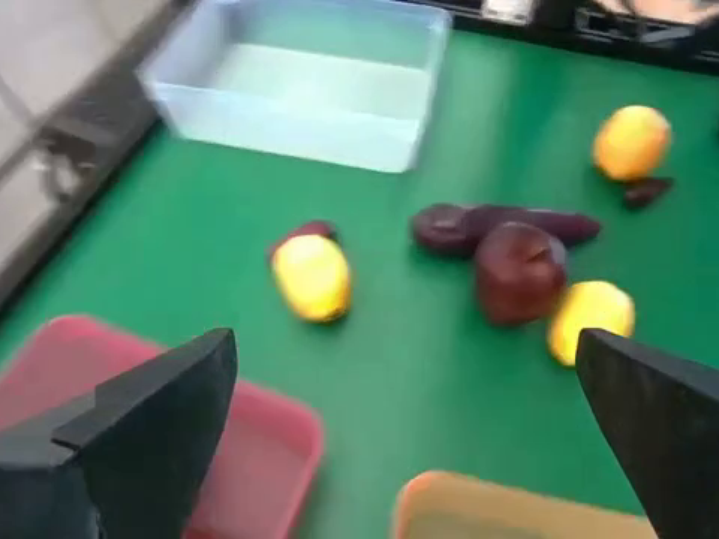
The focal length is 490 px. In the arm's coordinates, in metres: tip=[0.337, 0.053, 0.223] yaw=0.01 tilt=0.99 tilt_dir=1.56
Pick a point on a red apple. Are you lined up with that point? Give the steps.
Red apple: pixel (520, 255)
Spot straight below the gripper: (368, 532)
Offset right in the picture: about 0.100 m
Offset up in the picture: about 0.156 m
Picture right, in the arm's axes = (cos(yaw), sin(yaw)) = (cos(0.01), sin(0.01)) = (1.000, 0.010)
Picture up, in the arm's axes = (-sin(yaw), cos(yaw)) = (-0.010, 1.000)
Move = offset right * picture right + offset up * picture up = 0.100 * (1.000, 0.010) + 0.156 * (-0.010, 1.000) = (0.098, 0.157) m
Goal = tip + move = (0.337, 0.053) + (0.098, 0.157) = (0.435, 0.210) m
Length of the move = sqrt(0.098^2 + 0.157^2) = 0.185 m
Lined up (within 0.02 m)? 0.185 >= 0.02, so no
